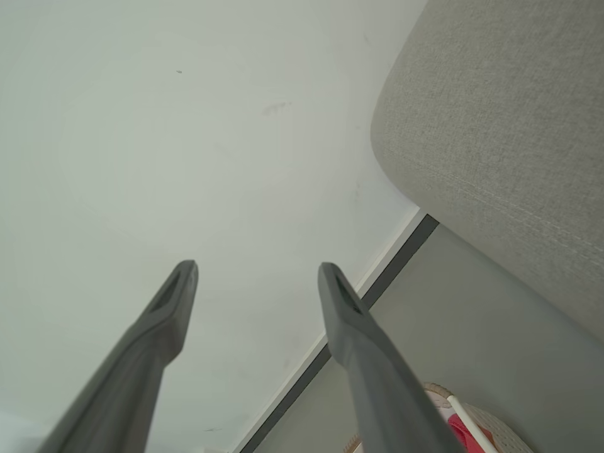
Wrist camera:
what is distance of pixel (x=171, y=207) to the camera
22.4 in
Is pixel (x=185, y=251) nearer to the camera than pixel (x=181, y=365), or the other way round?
Pixel (x=185, y=251)
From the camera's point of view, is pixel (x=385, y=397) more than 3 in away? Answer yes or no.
No
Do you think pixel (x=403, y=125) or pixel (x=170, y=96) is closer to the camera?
Pixel (x=403, y=125)
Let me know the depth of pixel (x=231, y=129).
21.1 in
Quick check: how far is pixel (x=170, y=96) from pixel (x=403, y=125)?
14.5 in
